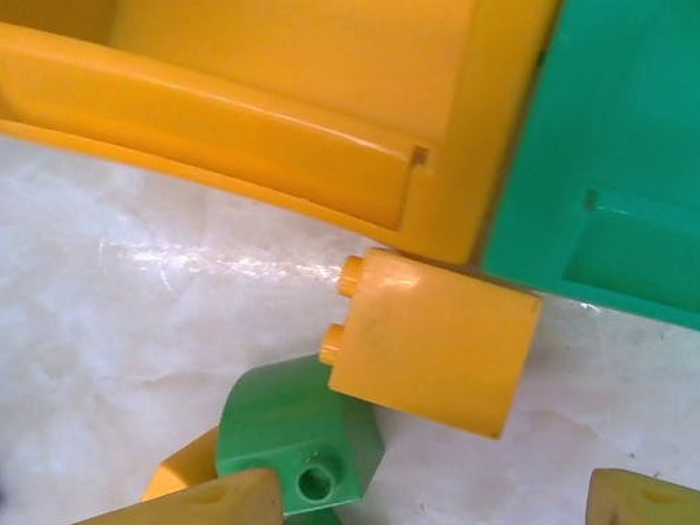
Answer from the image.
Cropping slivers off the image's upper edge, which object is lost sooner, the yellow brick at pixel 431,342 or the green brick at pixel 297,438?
the yellow brick

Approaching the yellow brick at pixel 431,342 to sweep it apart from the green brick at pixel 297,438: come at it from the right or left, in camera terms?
left

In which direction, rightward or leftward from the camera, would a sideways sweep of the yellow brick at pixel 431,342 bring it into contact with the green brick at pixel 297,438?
leftward

